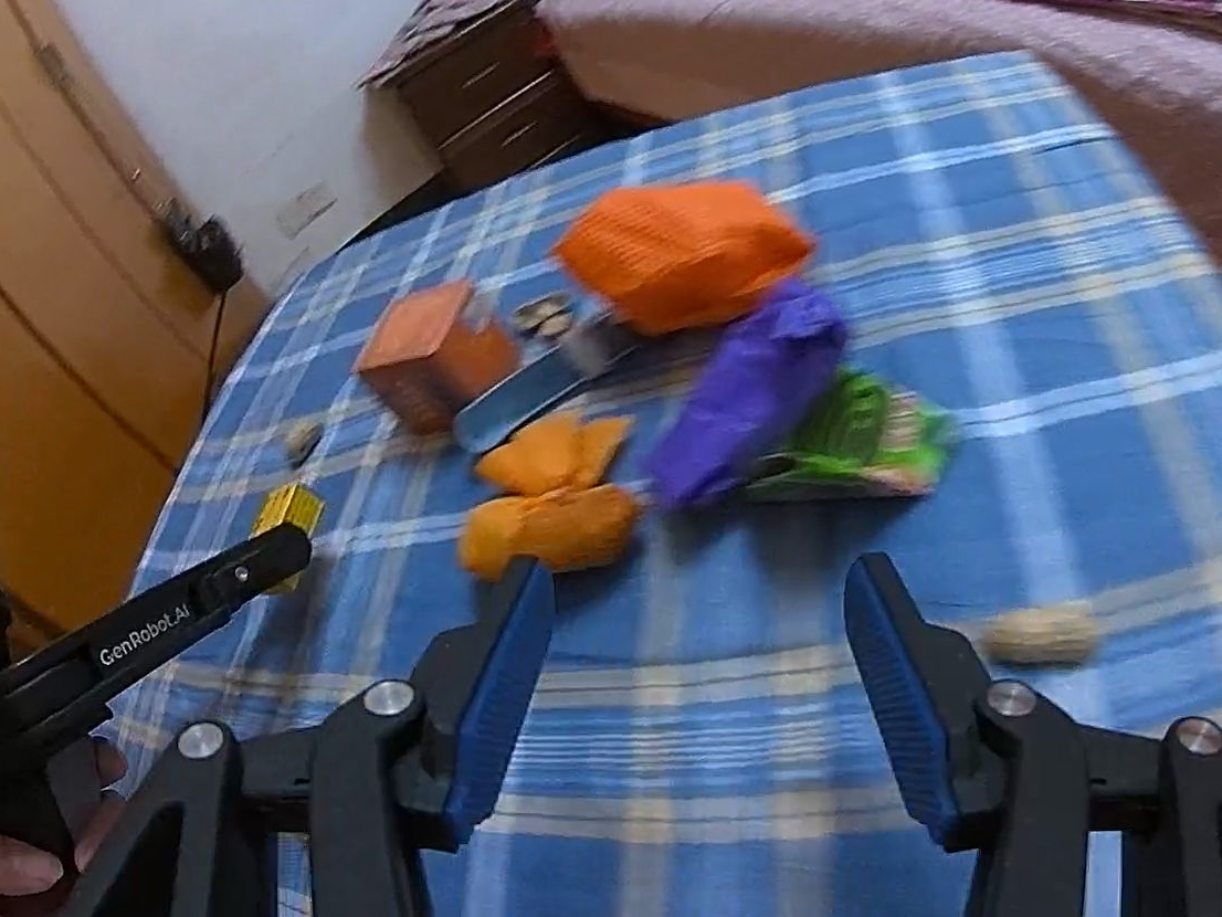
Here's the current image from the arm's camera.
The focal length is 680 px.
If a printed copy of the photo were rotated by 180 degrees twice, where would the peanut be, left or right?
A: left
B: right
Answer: B
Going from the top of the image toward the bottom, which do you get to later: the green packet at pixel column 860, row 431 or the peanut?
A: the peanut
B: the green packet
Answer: A
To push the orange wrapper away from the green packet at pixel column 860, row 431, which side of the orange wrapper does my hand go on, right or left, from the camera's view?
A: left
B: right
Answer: B
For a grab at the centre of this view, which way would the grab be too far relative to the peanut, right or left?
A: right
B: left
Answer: B
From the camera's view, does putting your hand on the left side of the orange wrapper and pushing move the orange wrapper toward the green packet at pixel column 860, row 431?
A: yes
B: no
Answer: A
